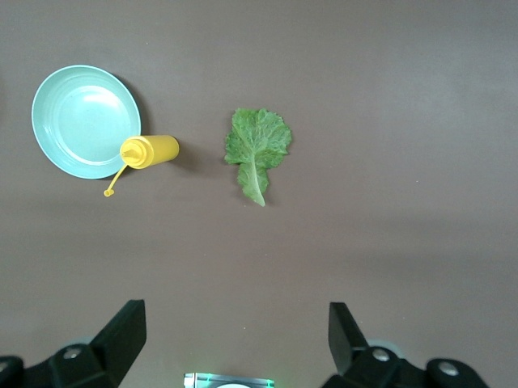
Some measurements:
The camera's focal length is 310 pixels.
> If the yellow bottle seen at (x=141, y=151) is pushed straight away from the leaf, which way does the yellow bottle seen at (x=141, y=151) slide in the image, left or right?
Left
> After flipping this image so top swaps with bottom, is the yellow bottle seen at (x=141, y=151) on the right or left?
Left
